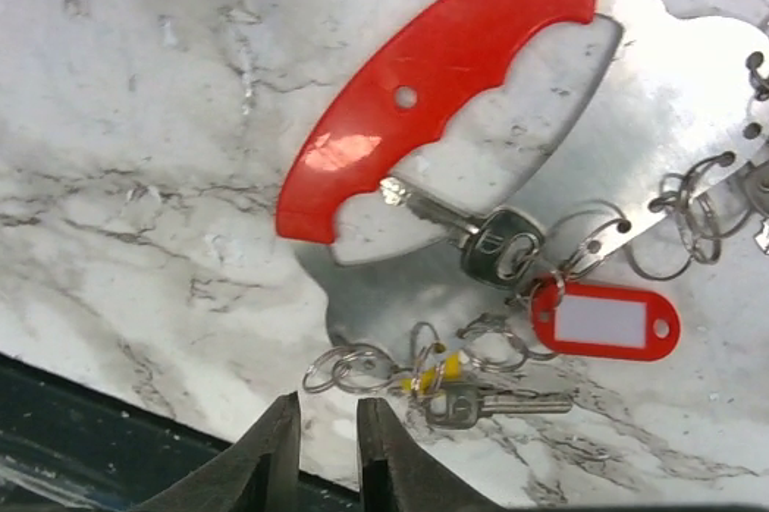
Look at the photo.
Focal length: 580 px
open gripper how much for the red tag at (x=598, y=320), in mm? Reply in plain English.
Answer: From the image, the width of the red tag at (x=598, y=320) is estimated at 23 mm.
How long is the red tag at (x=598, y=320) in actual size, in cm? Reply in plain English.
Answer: At full length, the red tag at (x=598, y=320) measures close to 5 cm.
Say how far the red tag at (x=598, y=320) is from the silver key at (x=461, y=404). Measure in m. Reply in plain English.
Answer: Between the red tag at (x=598, y=320) and the silver key at (x=461, y=404), the distance is 0.06 m.
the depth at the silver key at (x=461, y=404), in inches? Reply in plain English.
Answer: In this image, the depth of the silver key at (x=461, y=404) is roughly 8 in.
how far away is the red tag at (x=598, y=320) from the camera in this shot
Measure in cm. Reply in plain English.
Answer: In camera coordinates, the red tag at (x=598, y=320) has a depth of 18 cm.
